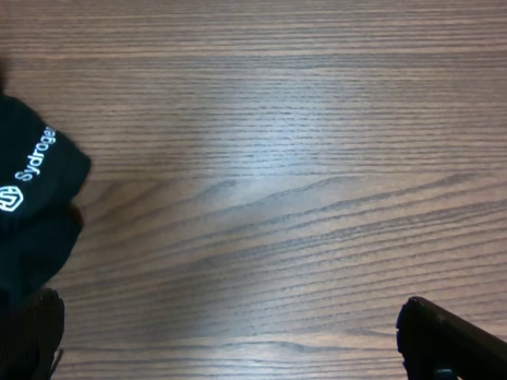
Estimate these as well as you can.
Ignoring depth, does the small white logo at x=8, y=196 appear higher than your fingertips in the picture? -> Yes
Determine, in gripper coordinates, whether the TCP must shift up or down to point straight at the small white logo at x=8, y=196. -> Down
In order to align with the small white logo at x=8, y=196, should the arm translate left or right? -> Left
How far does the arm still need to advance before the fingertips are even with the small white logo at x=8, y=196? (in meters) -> 0.118 m
